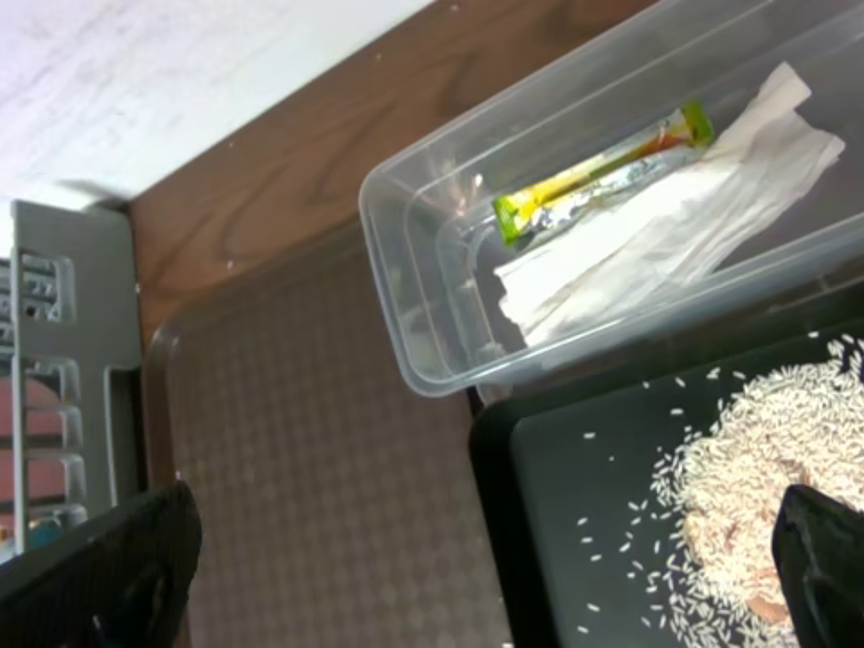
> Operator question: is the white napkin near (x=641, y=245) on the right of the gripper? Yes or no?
yes
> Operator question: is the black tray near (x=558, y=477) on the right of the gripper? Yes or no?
yes
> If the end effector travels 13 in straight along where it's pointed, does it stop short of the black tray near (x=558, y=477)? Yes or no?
no
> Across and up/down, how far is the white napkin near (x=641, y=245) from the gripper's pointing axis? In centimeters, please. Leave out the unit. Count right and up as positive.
9.3, -3.0
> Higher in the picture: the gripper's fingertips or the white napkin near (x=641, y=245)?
the white napkin near (x=641, y=245)
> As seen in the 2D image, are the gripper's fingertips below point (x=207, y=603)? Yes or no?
no
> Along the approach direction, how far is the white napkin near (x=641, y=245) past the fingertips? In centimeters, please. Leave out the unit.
25.7
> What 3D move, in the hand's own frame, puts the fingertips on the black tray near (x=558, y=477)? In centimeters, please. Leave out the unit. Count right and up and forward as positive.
4.7, -16.1, 21.0
